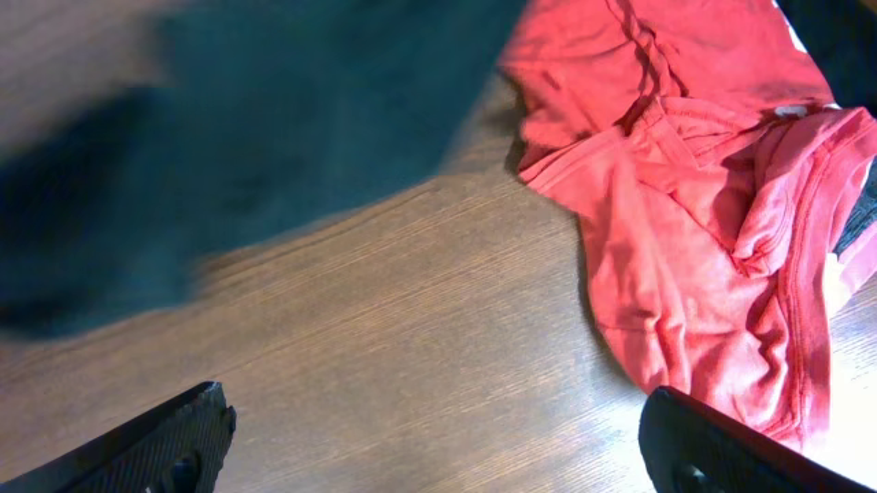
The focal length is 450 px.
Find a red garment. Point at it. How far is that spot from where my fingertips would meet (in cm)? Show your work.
Where the fingertips would meet: at (433, 408), depth ≈ 9.5 cm
Red garment: at (707, 185), depth ≈ 33.8 cm
Ahead = object depth - fingertip depth = 33.8 - 9.5 = 24.3 cm
Right of the fingertips ≈ 20.9 cm
Down from the fingertips ≈ -8.1 cm
Straight-line distance = √(ahead² + right² + down²) = √(24.3² + 20.9² + (-8.1)²) = 33.1 cm
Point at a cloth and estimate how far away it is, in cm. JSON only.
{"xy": [306, 114], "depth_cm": 40.0}
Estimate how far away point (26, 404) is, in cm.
40.5
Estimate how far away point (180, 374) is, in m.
0.395
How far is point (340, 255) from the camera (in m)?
0.389
